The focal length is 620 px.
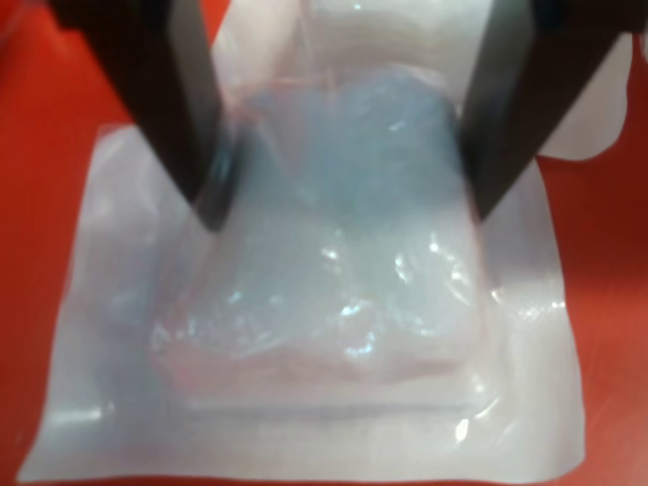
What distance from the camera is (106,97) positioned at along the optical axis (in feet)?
0.485

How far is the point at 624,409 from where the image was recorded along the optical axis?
0.096 meters

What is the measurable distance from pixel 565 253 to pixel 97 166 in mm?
98

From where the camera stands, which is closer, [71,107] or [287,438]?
[287,438]

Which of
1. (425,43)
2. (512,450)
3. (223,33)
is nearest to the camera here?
(512,450)

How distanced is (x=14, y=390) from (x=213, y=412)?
40 mm

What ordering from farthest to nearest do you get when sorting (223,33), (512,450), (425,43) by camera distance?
(223,33) > (425,43) > (512,450)

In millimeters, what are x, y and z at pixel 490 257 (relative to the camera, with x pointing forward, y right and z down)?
(108, 29, 4)

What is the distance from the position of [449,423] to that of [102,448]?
5.8 cm

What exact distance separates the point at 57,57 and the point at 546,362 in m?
0.136

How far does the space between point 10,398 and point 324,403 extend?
59mm

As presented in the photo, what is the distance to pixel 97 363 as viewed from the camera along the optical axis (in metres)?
0.113

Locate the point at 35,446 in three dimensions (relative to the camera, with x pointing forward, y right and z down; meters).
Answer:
(0.109, -0.050, 0.037)

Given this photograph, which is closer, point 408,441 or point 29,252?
point 408,441

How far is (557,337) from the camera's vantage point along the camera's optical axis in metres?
0.101

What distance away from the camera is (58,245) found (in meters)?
0.129

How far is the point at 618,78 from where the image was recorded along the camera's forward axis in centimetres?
10.8

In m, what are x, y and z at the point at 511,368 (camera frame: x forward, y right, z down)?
(0.099, 0.030, 0.021)

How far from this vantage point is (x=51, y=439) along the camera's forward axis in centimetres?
10.9

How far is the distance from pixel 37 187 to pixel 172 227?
3.6 cm

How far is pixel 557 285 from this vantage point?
104 mm

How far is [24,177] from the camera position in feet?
0.459

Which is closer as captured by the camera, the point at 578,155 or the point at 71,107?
the point at 578,155
